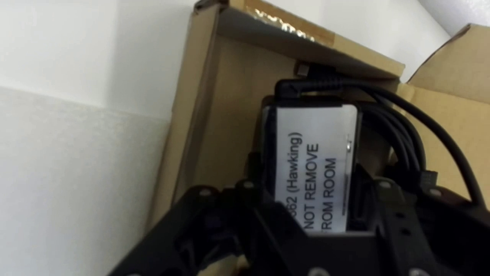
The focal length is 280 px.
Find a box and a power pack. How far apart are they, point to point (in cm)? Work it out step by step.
Box: pixel (186, 103), depth ≈ 13.9 cm
Power pack: pixel (312, 161), depth ≈ 14.5 cm
Gap in the image plane ≈ 7.0 cm
Depth gap = 14.5 - 13.9 = 0.6 cm
Distance = √(gap in the image plane² + depth gap²) = √(7.0² + 0.6²) = 7.0 cm
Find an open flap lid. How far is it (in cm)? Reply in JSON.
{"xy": [455, 107], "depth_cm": 16.9}
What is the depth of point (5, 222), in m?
0.135
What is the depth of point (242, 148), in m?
0.186
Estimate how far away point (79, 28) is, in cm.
13.2
